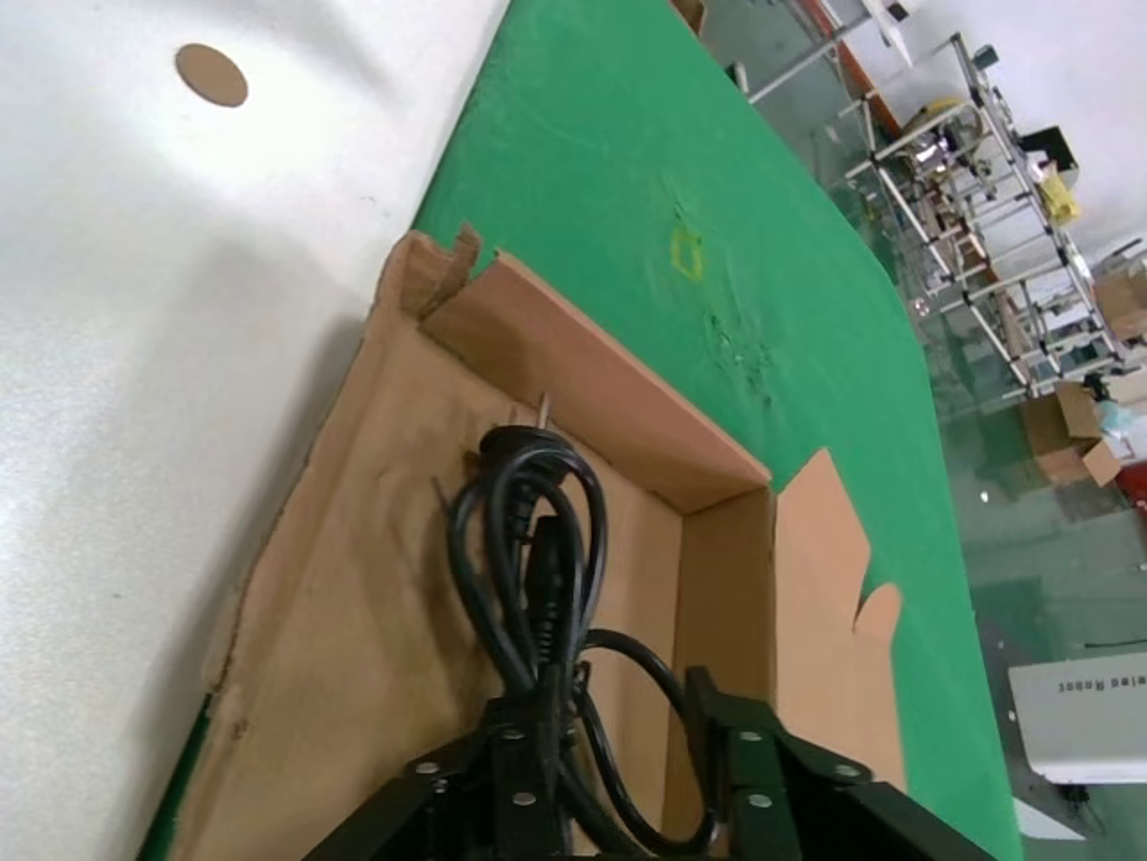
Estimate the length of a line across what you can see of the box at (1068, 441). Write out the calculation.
True size: about 61.5 cm
Opposite edges: (1049, 394), (1084, 479)
Size in pixels = sqrt((1084 - 1049)^2 + (479 - 394)^2) = 92 px
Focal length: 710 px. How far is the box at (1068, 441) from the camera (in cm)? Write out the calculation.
Distance from the camera = focal length * true size / size in pixels = 710 * 61.5 / 92 = 474.6 cm
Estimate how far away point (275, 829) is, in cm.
18.6
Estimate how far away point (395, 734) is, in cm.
21.9
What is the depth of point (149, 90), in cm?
24.5
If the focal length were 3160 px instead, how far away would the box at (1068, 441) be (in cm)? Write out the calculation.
Distance from the camera = focal length * true size / size in pixels = 3160 * 61.5 / 92 = 2112.4 cm
